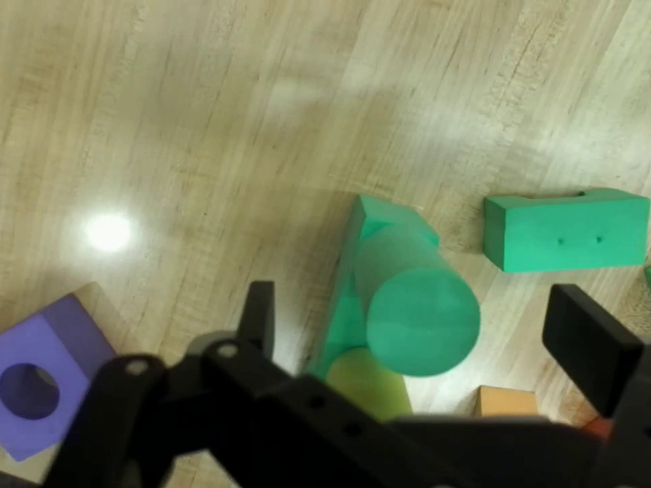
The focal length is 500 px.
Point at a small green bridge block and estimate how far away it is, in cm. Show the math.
Location: (576, 232)
Opposite edges: (564, 198), (570, 269)
Size in pixels = sqrt((570 - 564)^2 + (269 - 198)^2) = 71 px
Physical size ≈ 3.9 cm
Depth = focal length * physical size / size in pixels = 500 * 3.9 / 71 = 27.5 cm
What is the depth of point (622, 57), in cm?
28.1
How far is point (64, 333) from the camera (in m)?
0.306
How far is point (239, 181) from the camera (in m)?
0.310
